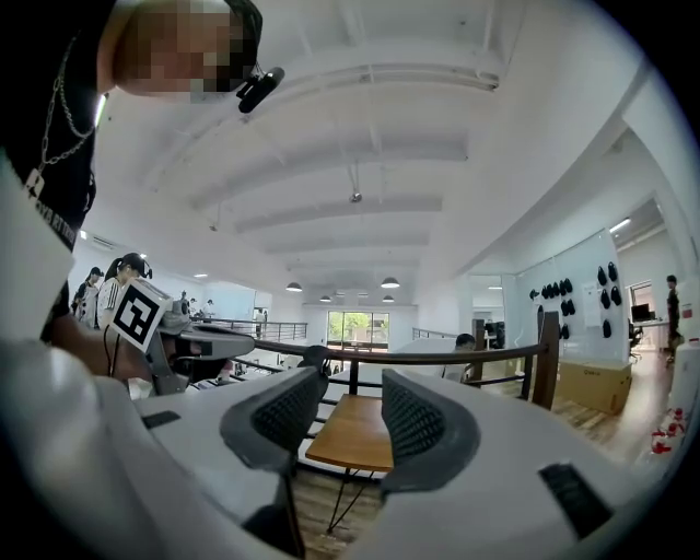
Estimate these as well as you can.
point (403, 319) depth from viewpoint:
20.4 feet
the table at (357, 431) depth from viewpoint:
1.9 feet
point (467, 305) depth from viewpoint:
10.2 feet
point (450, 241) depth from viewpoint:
9.6 feet
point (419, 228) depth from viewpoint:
13.2 feet
